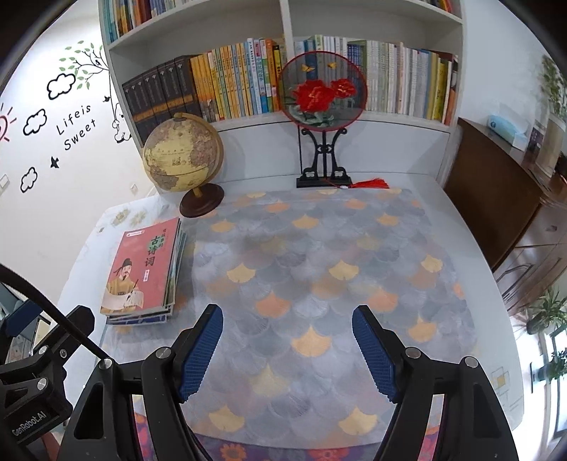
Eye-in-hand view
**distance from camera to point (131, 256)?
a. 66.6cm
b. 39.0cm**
b

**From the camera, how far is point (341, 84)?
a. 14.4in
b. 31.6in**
a

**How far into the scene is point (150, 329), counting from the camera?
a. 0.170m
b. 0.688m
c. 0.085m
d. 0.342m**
d

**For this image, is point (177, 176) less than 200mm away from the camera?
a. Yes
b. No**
b

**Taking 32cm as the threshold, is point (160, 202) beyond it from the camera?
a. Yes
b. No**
a

